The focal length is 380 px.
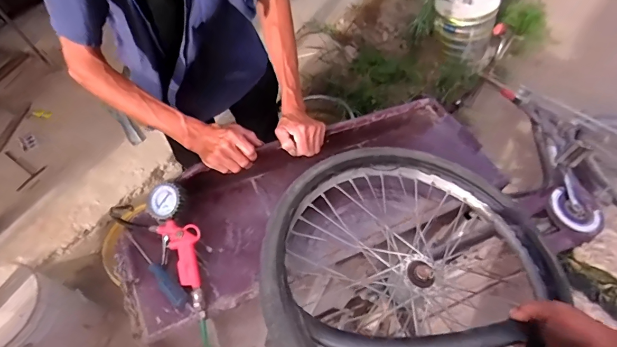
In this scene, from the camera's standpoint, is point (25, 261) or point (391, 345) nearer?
point (391, 345)

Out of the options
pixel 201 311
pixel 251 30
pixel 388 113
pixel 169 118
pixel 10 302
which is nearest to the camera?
pixel 201 311

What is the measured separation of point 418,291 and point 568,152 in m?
0.921

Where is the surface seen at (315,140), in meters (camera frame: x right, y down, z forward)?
(0.015, -0.069, 0.806)

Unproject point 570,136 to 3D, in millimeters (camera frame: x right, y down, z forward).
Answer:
(1114, -158, 1635)

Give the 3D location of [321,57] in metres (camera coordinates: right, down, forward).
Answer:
(0.070, -0.603, 2.003)

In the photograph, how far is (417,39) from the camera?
2138 millimetres

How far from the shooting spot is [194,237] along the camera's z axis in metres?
0.700

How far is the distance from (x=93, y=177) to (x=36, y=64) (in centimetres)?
88.0

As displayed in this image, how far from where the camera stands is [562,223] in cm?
126.7

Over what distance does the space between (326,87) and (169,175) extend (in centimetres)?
93.1

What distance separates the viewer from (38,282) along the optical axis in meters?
1.254

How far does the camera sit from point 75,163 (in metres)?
1.827

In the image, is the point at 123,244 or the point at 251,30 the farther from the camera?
the point at 251,30

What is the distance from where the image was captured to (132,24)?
796 mm

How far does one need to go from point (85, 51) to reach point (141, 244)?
0.366 m

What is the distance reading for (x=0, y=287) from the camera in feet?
4.050

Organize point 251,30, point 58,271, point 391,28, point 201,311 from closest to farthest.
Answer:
point 201,311 < point 251,30 < point 58,271 < point 391,28

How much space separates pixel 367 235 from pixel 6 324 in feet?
3.717

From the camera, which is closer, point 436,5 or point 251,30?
point 251,30

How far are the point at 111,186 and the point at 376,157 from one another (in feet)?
4.516

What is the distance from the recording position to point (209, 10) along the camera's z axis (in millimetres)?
763

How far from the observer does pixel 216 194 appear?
0.806 metres
